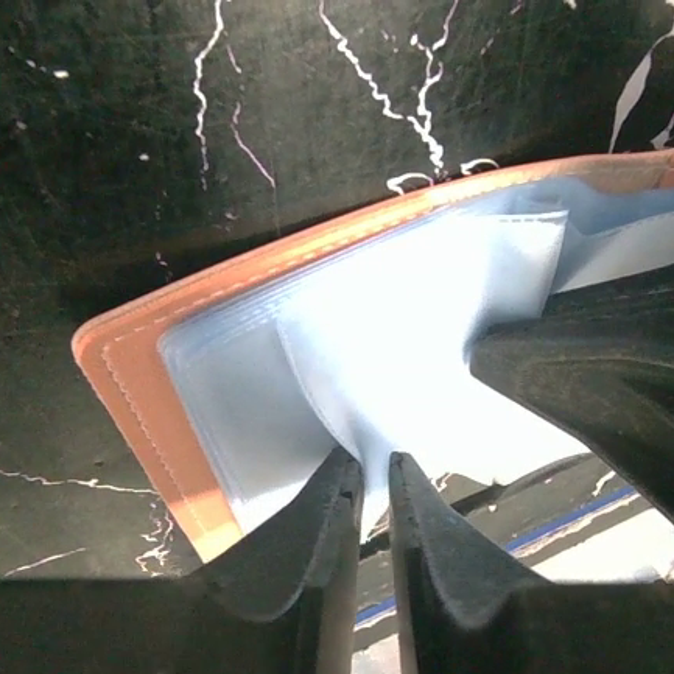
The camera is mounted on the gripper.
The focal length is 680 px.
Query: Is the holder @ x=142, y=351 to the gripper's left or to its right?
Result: left
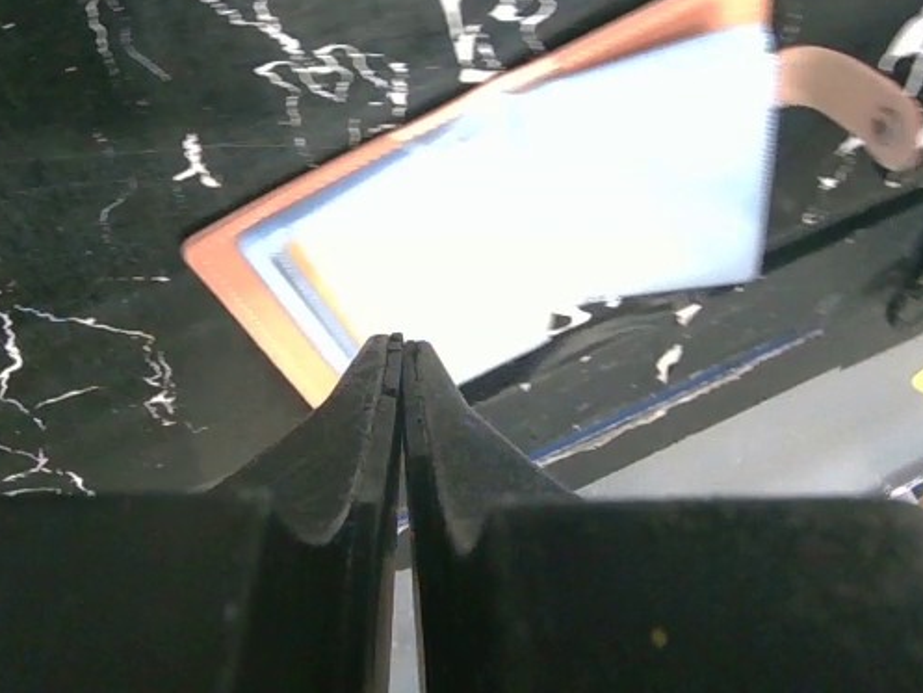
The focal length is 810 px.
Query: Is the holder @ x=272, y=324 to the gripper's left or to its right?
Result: left
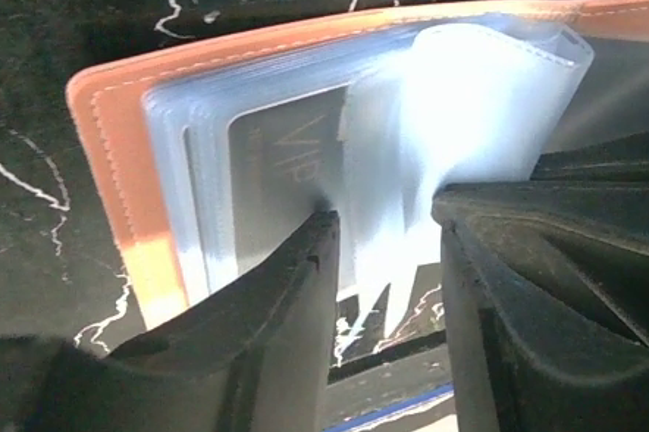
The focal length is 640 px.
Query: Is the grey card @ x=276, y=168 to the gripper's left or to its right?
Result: left
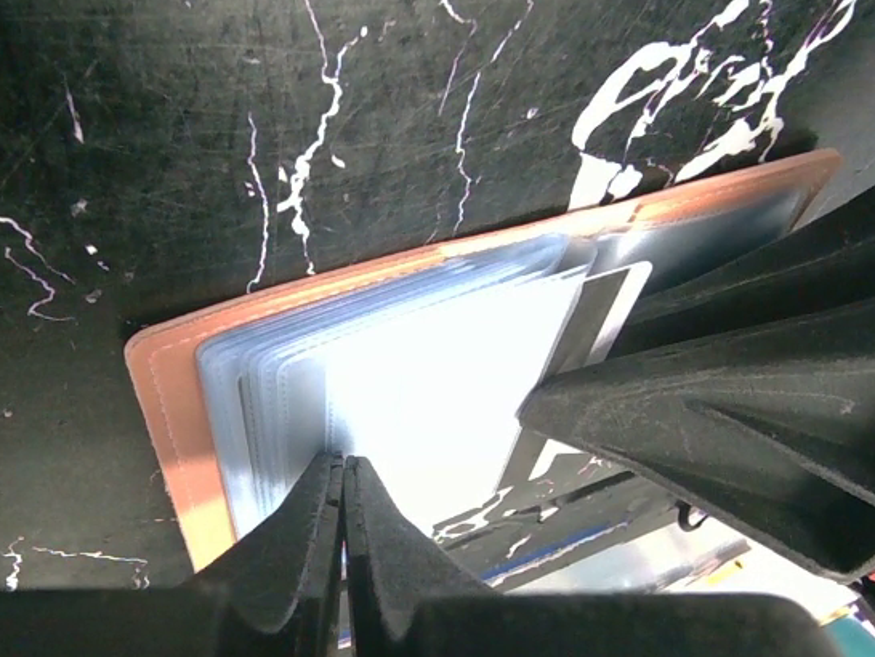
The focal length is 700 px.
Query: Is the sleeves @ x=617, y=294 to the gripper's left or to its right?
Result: right
